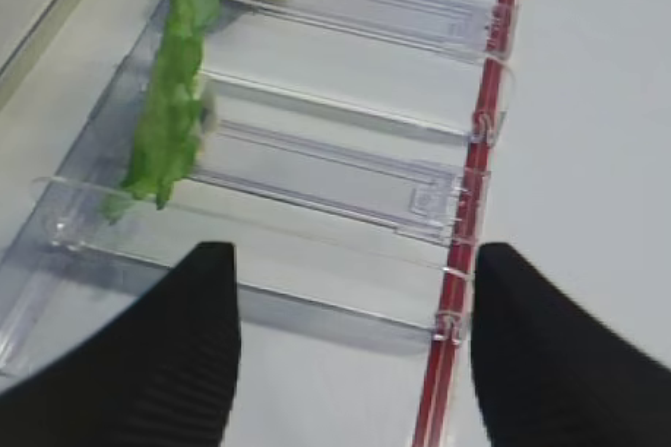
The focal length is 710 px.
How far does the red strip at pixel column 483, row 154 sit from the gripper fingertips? About 238 mm
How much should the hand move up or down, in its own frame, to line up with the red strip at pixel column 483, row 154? Down by 72 mm
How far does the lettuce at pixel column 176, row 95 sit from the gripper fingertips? About 144 mm
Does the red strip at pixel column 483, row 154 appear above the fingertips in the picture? Yes
